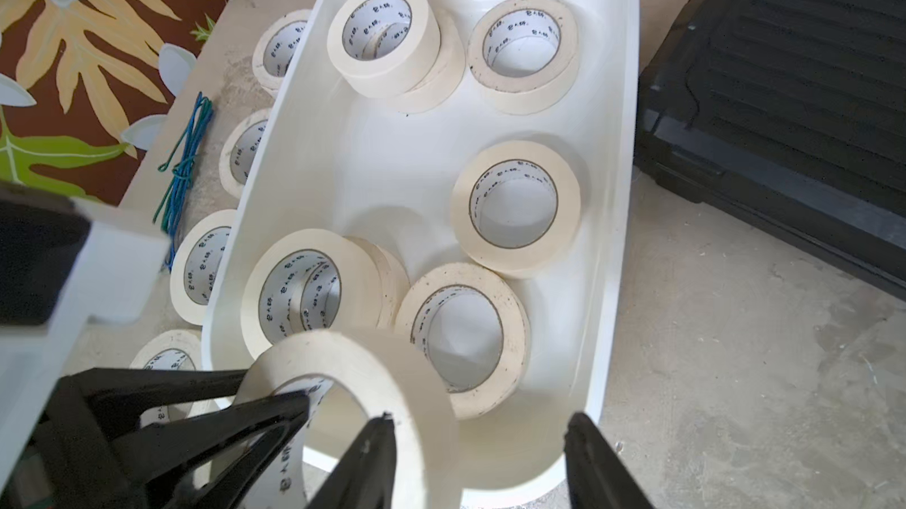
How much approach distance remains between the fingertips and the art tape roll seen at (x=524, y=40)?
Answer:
16.2 in
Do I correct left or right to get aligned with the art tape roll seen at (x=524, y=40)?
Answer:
Right
